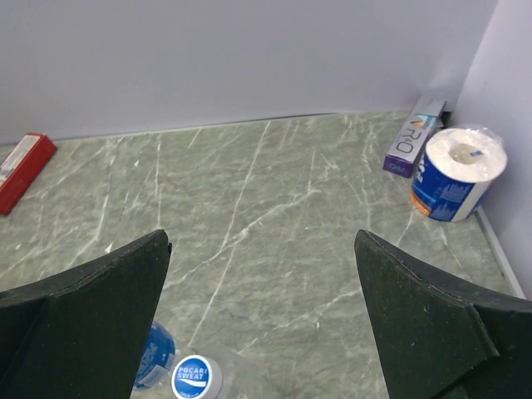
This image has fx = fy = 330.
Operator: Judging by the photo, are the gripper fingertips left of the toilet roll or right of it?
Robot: Left
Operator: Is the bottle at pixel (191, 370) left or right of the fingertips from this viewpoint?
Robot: Left
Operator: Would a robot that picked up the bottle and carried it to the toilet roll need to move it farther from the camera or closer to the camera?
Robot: Farther
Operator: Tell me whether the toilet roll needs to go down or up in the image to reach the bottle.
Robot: Down
